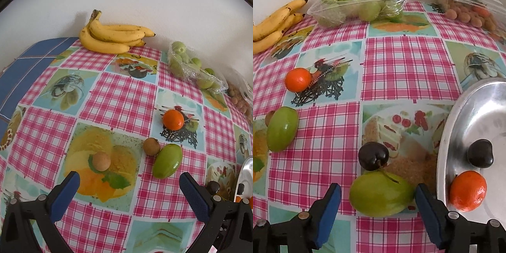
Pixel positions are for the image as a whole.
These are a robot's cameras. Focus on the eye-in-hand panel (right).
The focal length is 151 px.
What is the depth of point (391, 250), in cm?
12.3
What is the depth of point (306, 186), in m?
0.150
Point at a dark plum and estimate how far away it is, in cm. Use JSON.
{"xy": [373, 155], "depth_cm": 12.9}
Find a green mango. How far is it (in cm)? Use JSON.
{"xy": [381, 193], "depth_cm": 10.8}
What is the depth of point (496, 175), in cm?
12.8
